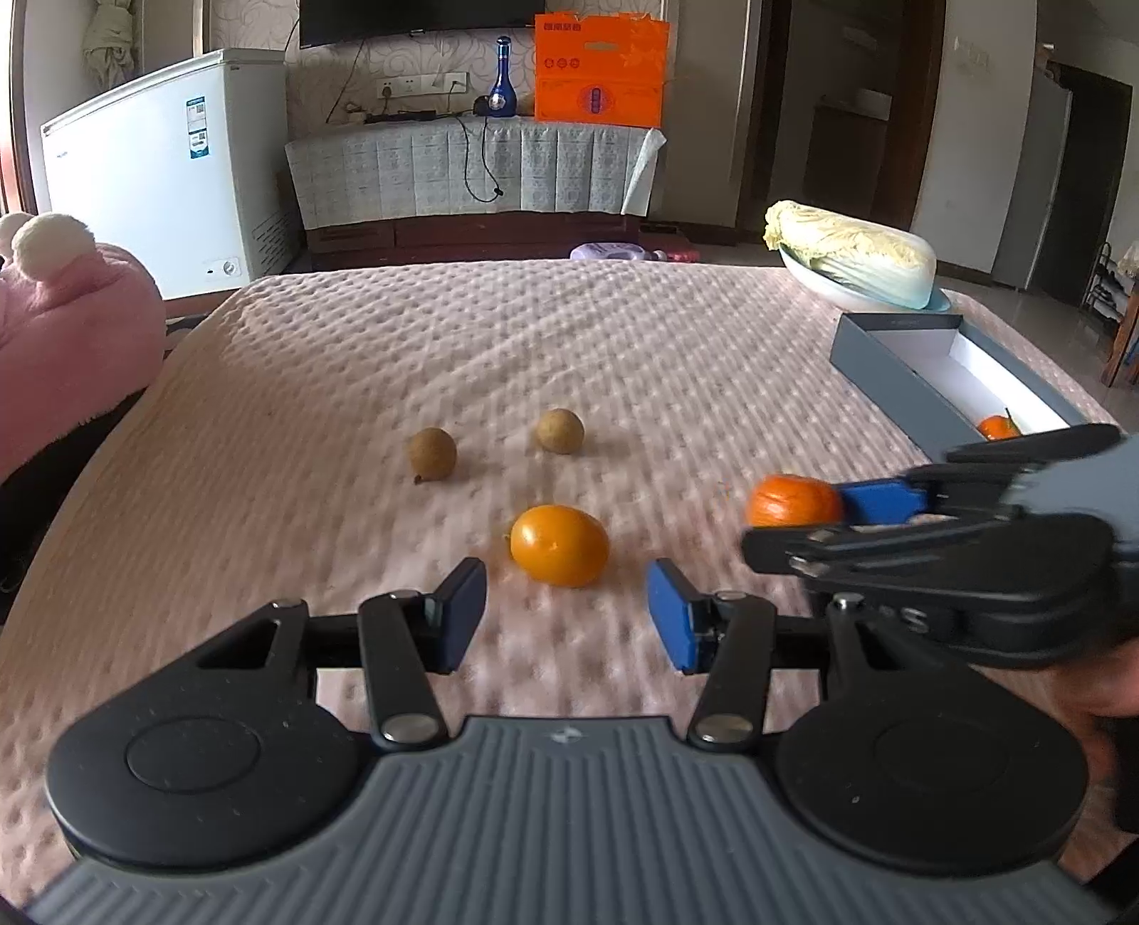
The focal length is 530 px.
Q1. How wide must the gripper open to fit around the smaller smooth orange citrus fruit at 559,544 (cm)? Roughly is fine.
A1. 4cm

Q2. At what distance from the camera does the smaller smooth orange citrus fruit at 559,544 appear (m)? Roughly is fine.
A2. 0.20m

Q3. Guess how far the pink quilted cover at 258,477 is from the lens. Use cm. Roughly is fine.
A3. 25cm

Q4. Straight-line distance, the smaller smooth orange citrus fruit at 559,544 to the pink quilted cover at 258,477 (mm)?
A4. 170mm

